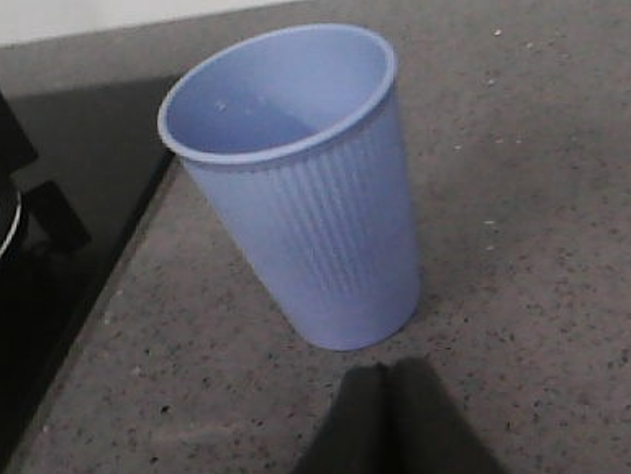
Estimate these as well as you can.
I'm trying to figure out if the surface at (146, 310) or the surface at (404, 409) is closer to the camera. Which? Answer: The surface at (404, 409).
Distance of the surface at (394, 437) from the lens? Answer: 9.4 cm.
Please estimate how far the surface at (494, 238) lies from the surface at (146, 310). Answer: 15.7 cm.
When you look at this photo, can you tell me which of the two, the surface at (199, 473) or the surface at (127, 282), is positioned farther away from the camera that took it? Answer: The surface at (127, 282).
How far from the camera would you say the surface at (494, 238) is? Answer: 33.8 cm.
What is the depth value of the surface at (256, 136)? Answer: 30.6 cm.
